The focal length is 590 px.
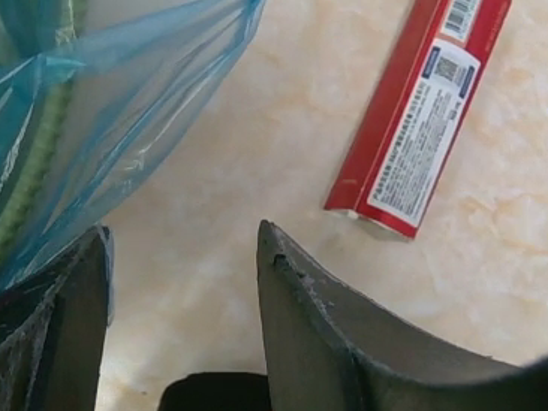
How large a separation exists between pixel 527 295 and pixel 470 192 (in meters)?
0.08

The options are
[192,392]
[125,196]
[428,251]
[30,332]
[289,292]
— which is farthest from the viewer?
[428,251]

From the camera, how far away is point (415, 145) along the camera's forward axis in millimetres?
375

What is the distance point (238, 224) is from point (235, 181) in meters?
0.03

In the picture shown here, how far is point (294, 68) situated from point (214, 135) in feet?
0.24

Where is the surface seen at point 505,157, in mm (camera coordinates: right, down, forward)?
(166, -36, 446)

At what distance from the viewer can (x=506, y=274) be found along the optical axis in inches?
17.41

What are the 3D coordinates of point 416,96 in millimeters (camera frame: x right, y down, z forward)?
(90, -69, 380)

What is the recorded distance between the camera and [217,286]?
1.293 ft

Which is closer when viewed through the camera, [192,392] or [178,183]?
[192,392]

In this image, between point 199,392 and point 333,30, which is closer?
point 199,392

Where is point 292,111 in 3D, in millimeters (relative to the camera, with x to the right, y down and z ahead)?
(13, -66, 411)

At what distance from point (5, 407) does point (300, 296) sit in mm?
52

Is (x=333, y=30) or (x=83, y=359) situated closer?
(x=83, y=359)

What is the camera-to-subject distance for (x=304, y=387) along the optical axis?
0.09m

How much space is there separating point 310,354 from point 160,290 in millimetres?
307

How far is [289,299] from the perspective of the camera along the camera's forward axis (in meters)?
0.10

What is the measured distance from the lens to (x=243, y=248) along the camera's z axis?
15.71 inches

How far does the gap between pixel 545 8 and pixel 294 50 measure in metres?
0.20

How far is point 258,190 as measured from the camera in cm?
40.3

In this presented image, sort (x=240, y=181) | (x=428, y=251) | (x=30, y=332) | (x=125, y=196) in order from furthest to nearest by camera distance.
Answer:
(x=428, y=251) > (x=240, y=181) > (x=125, y=196) > (x=30, y=332)

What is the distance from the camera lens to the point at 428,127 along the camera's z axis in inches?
14.89

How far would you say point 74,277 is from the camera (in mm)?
103
